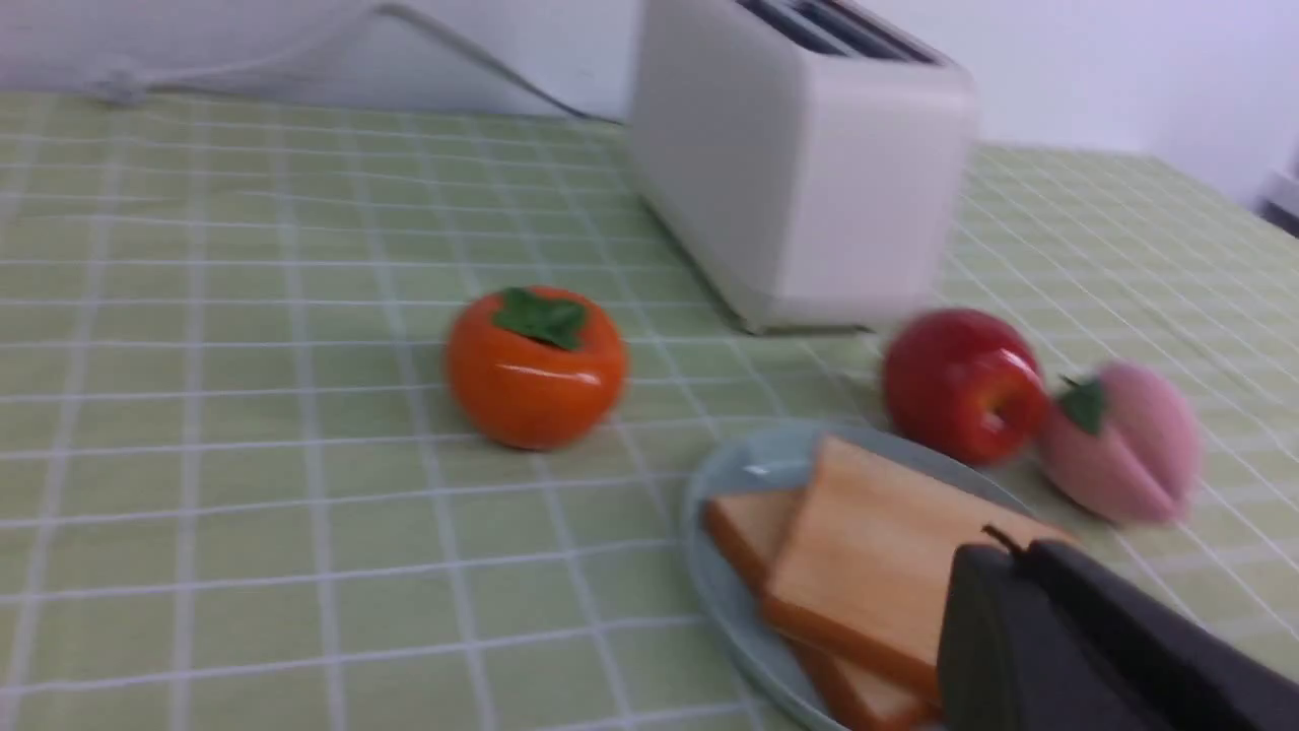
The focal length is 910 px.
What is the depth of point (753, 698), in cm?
33.0
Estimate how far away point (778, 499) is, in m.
0.398
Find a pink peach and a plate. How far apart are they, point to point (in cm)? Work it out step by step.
Pink peach: pixel (1124, 468), depth ≈ 44.0 cm
Plate: pixel (764, 460), depth ≈ 43.8 cm
Gap in the image plane ≈ 17.2 cm
Depth gap = 44.0 - 43.8 = 0.2 cm
Total distance = √(gap in the image plane² + depth gap²) = √(17.2² + 0.2²) = 17.2 cm
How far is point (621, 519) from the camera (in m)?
0.394
